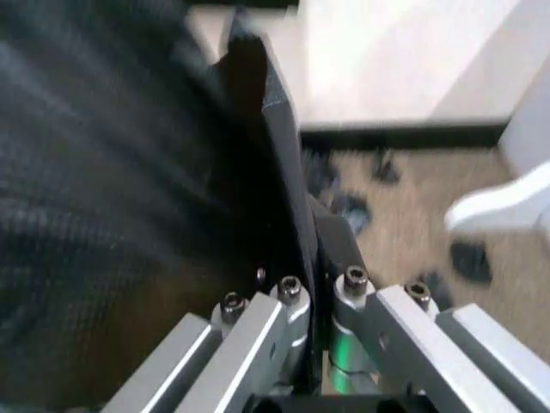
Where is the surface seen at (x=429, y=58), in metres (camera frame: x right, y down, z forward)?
(0.239, -0.170, 0.420)

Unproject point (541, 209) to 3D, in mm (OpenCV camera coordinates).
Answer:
(415, 2, 424)

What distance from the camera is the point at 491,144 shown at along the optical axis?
0.529 m

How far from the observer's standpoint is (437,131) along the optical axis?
512 mm

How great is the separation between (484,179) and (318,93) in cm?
33.8

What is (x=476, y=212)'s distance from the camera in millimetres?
436

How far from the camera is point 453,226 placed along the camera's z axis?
45.9 cm

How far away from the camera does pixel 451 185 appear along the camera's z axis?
51.1 cm

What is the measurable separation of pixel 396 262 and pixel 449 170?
20.1 cm

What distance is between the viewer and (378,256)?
44.6cm

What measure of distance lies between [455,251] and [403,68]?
0.766 feet

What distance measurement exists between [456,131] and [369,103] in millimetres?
185

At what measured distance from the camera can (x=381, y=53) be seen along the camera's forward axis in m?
0.416

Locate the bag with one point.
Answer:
(129, 172)

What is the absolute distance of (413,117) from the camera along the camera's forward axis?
1.611 ft
